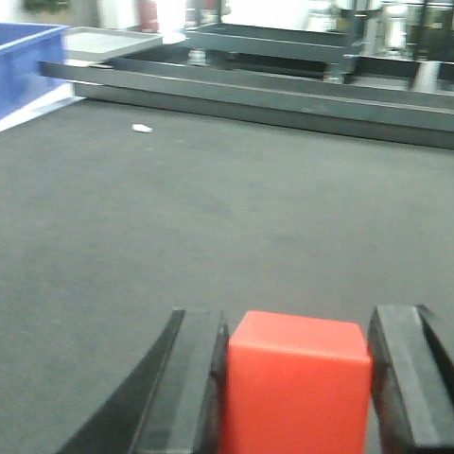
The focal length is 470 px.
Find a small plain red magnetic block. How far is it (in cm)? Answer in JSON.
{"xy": [298, 385], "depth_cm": 10.2}
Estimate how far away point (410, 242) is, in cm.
67.7
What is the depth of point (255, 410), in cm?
10.3
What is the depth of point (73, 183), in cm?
79.7
